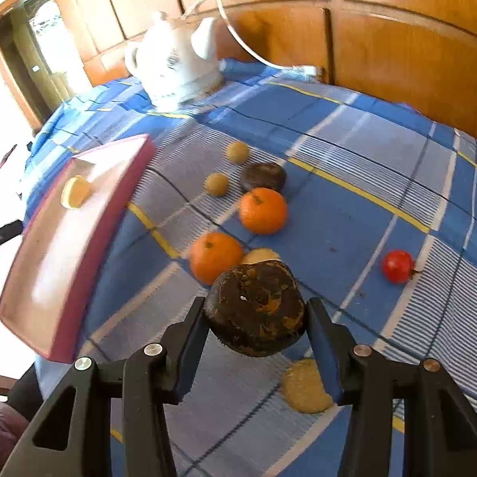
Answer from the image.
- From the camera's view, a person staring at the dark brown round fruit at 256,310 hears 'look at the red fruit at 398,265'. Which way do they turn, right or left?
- Right
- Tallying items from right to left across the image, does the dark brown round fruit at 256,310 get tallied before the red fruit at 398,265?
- No
